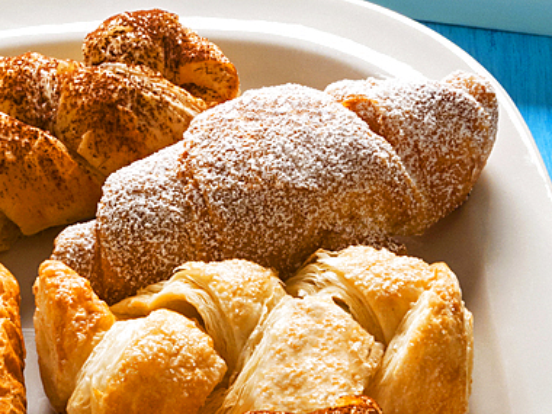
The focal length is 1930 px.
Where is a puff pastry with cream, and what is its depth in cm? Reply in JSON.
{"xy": [256, 347], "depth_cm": 53.0}
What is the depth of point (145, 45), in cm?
60.4
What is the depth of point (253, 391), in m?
0.524
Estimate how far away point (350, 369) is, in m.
0.519
